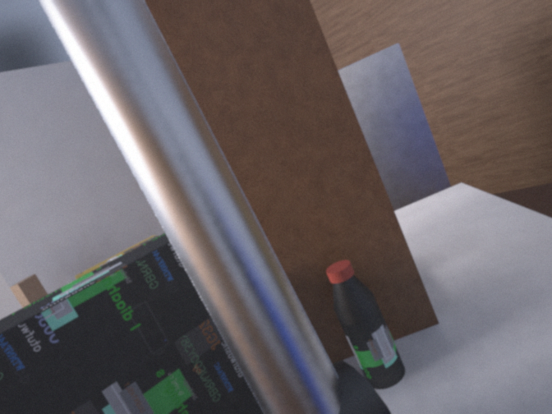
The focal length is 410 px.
The bottle at pixel 365,328 sits 45.7 centimeters from the camera.
The spot at 448,240 sits 76.2 centimeters from the camera.
The spot at 255,151 sits 50.6 centimeters from the camera.
